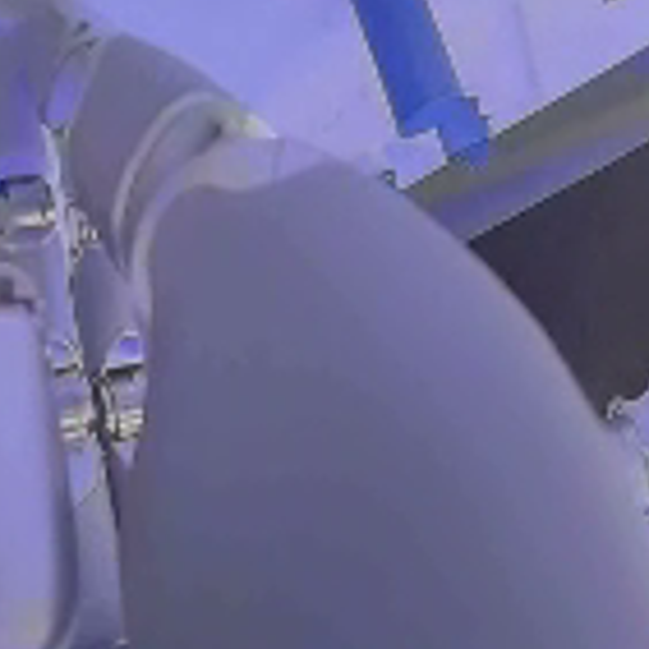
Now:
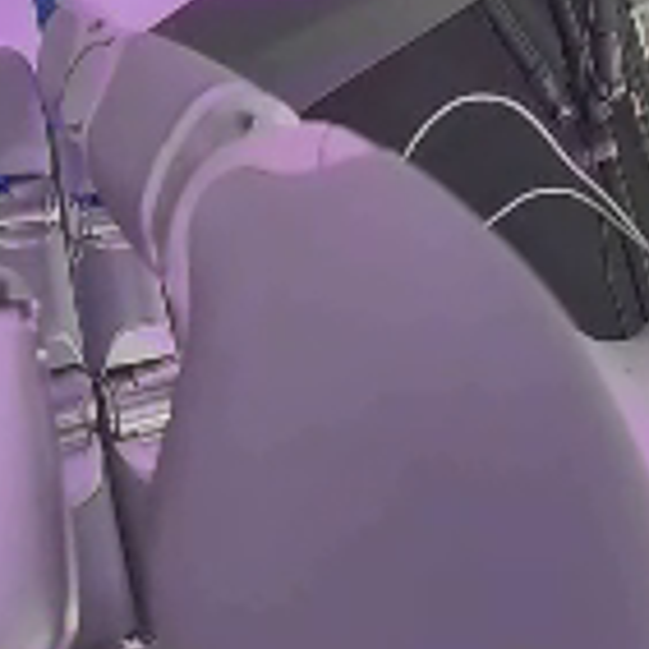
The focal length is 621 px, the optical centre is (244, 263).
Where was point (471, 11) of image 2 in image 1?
out of view
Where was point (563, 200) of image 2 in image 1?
out of view
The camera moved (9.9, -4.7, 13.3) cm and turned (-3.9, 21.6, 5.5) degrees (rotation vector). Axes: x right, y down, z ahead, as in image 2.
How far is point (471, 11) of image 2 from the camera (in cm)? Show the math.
In image 1: out of view, so can't triangulate
Depth ≈ 63.0 cm
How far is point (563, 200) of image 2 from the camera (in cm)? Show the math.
In image 1: out of view, so can't triangulate
Depth ≈ 62.0 cm
